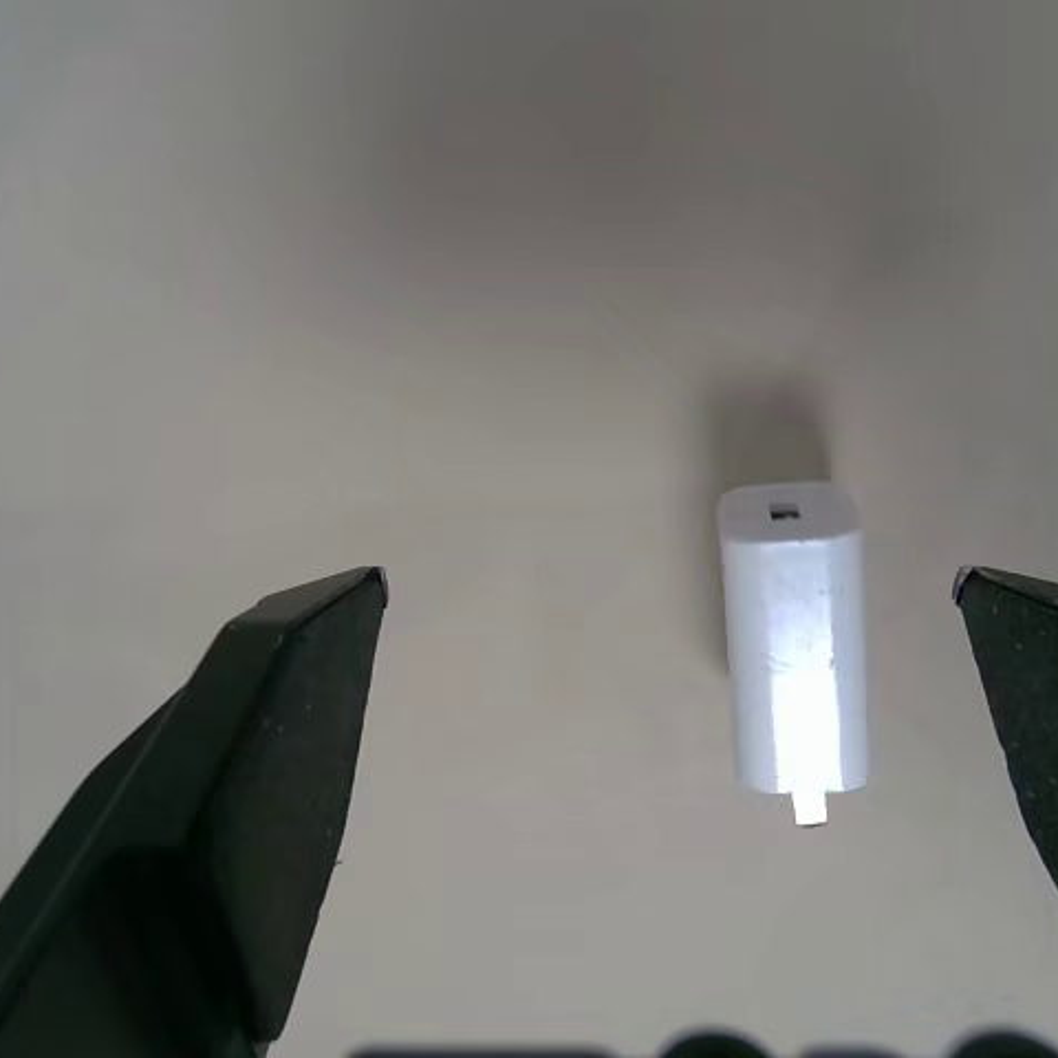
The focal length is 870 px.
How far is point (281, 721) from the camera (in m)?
0.070
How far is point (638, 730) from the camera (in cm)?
17.1
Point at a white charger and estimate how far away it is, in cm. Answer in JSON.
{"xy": [796, 640], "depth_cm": 14.1}
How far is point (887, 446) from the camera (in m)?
0.154
